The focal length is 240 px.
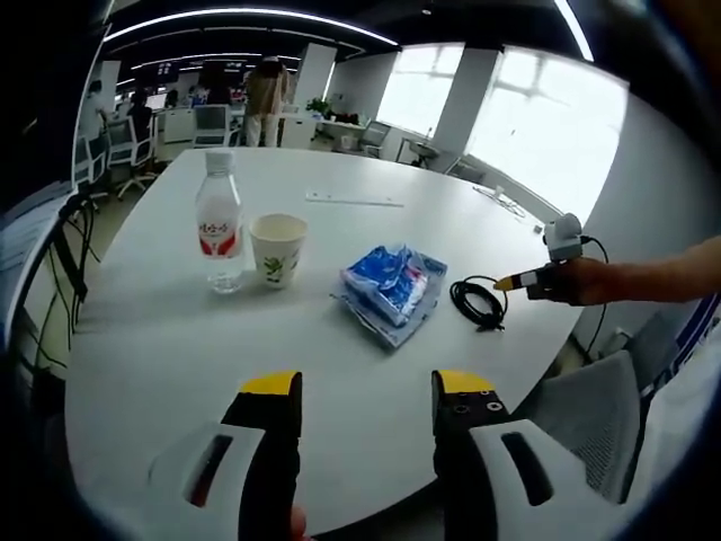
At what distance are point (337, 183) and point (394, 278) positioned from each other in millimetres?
466

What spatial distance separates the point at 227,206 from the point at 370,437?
0.860 ft

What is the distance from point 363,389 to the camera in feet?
0.728

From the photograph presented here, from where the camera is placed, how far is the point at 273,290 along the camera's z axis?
29.4 cm

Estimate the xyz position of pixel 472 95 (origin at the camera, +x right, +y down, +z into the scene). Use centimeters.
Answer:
(134.4, -221.8, 223.0)

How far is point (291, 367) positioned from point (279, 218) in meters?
0.187

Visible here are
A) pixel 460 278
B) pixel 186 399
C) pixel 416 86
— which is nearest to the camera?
pixel 186 399

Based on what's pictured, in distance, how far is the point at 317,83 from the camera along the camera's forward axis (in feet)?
14.454

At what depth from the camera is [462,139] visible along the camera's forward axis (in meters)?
2.542

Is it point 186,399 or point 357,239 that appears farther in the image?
point 357,239

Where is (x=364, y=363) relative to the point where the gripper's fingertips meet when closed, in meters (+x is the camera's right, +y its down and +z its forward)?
(-0.001, 0.053, 0.123)

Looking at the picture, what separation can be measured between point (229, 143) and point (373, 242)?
2.526 metres

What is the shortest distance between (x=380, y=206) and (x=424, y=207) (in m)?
0.180

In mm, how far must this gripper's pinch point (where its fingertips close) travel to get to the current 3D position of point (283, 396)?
51

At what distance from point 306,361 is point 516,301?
0.439m

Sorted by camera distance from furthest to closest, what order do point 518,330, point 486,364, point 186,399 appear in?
point 518,330
point 486,364
point 186,399

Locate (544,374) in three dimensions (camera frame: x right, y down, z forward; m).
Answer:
(0.301, 0.180, 0.292)

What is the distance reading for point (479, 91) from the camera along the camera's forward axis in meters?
2.135

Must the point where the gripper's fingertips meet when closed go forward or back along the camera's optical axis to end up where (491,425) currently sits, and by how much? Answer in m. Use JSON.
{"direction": "back", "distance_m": 0.062}

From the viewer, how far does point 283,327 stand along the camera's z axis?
255 mm

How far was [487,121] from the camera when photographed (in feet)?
7.418

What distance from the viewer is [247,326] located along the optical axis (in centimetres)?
23.9

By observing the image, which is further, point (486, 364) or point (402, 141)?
point (402, 141)

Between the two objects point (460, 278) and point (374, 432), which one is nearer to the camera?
point (374, 432)

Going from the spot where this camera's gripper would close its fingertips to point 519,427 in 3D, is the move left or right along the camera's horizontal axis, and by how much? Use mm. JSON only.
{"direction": "right", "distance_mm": 55}

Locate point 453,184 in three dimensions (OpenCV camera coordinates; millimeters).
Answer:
(501, -493, 1267)

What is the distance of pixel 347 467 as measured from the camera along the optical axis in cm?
15.3
